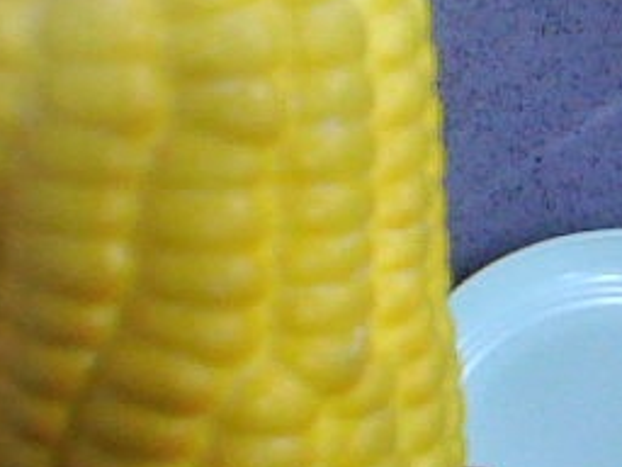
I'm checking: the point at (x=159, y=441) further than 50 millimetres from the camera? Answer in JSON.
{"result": true}
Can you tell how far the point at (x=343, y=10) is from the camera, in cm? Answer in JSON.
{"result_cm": 8.4}
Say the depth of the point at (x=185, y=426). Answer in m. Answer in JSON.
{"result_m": 0.085}
